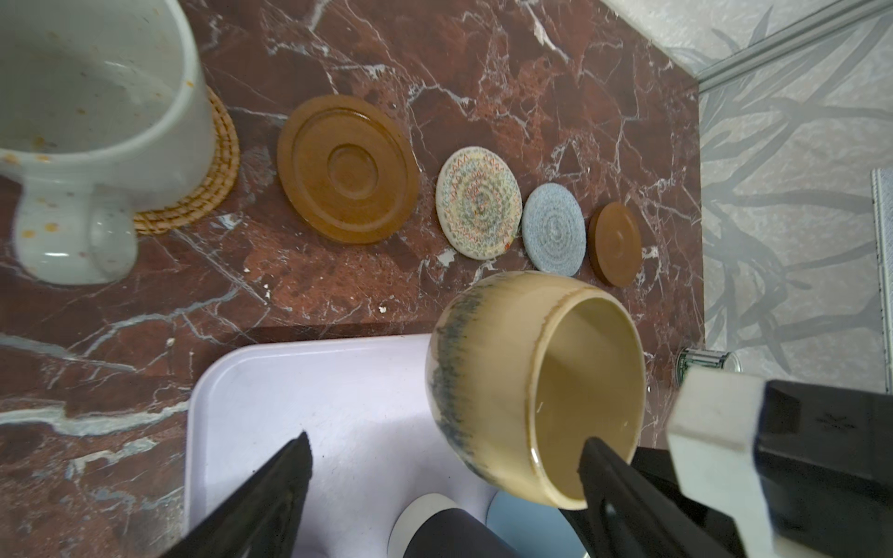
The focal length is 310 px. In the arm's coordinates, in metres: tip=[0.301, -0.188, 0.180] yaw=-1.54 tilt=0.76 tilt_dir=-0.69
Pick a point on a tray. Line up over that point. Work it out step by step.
Tray: at (313, 387)
Going straight down, the gripper lands at: (327, 365)
Offset right in the picture ≈ -0.009 m
Offset up in the picture ≈ -0.014 m
Picture right, in the arm's axes = (cos(yaw), sin(yaw)) = (cos(-1.54), sin(-1.54)) = (0.031, -1.000)
Picture up, in the arm's axes = (-sin(yaw), cos(yaw)) = (1.000, 0.031)
Move = offset right × picture right + offset up × picture up = -0.009 × (0.031, -1.000) + (-0.014) × (1.000, 0.031) = (-0.014, 0.009) m
Goal = tip + move = (0.301, -0.188) + (-0.014, 0.009) = (0.287, -0.179) m
Length of the move = √((-0.014)² + 0.009²) = 0.017 m
Lined up before the move (within 0.02 m)? 0.017 < 0.02, so yes
